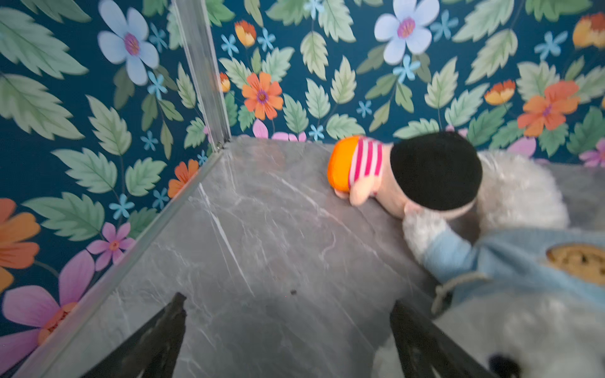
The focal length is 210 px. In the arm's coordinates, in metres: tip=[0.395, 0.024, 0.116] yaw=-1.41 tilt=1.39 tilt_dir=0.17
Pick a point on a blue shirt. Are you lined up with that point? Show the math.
Blue shirt: at (510, 262)
Spot straight below the gripper: below the picture
Offset right in the picture: about 0.145 m
Offset up in the picture: about 0.041 m
Picture right, in the arm's axes = (cos(yaw), sin(yaw)) = (cos(-1.41), sin(-1.41)) = (0.160, -0.987)
Picture up, in the arm's axes = (-sin(yaw), cos(yaw)) = (0.987, 0.160)
Move = offset right * picture right + offset up * picture up = 0.145 * (0.160, -0.987) + 0.041 * (0.987, 0.160) = (0.064, -0.137) m
New position = tip + move = (0.395, 0.024) + (0.064, -0.137) = (0.459, -0.113) m
Length of the move = sqrt(0.064^2 + (-0.137)^2) = 0.151 m
Lined up (within 0.02 m)? 0.151 >= 0.02, so no
